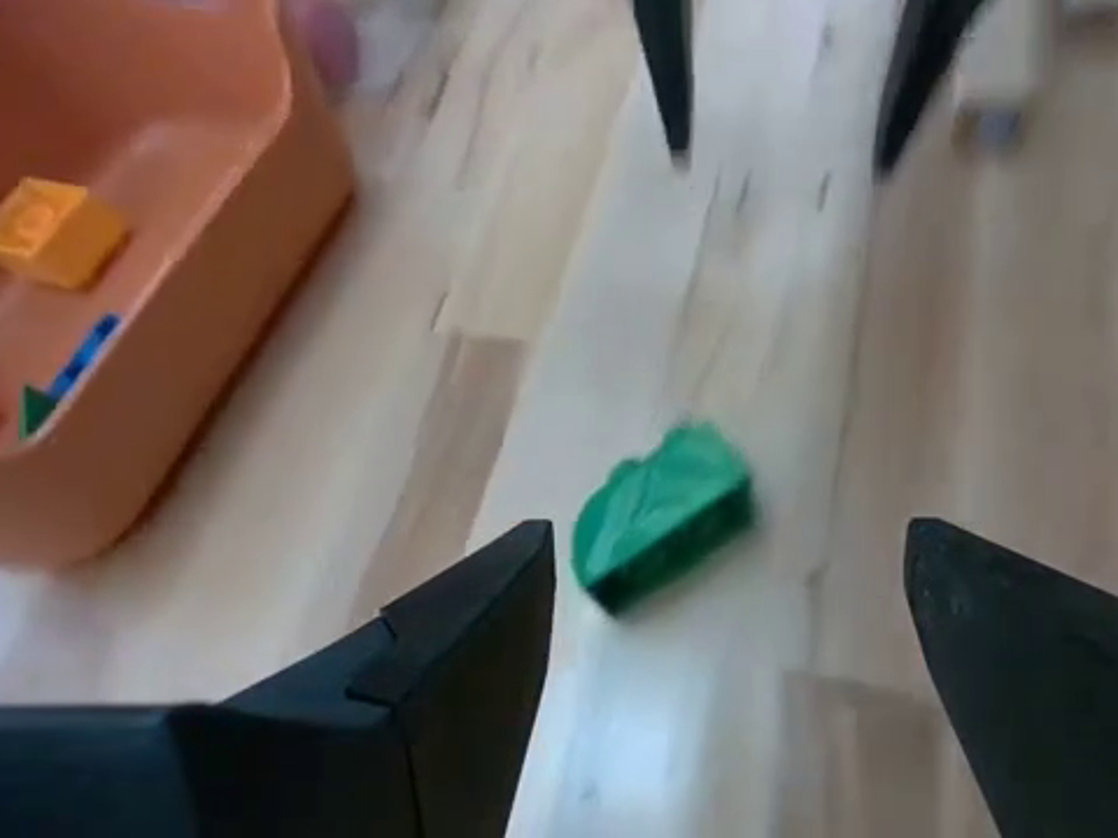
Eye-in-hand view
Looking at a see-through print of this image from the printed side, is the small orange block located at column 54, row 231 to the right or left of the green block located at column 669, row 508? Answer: left
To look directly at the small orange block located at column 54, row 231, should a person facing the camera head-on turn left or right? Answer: right
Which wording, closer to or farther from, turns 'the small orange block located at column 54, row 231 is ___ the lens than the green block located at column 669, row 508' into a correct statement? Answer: farther from
